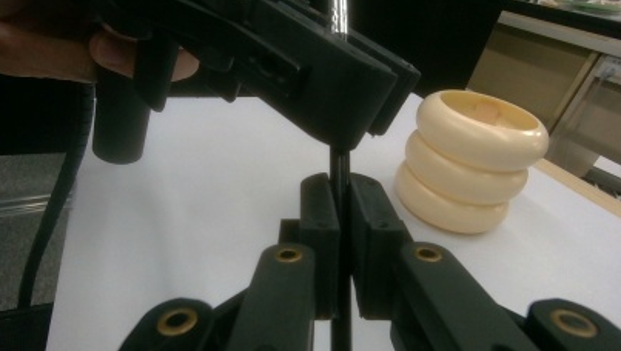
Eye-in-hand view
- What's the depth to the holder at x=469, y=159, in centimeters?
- 25.0 cm
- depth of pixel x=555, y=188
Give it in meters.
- 0.382 m
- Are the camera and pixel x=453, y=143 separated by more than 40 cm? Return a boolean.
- false
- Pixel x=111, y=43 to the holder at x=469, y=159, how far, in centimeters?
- 23.5 cm
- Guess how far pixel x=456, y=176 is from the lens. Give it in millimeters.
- 260 mm
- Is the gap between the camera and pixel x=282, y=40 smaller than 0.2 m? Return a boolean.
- true
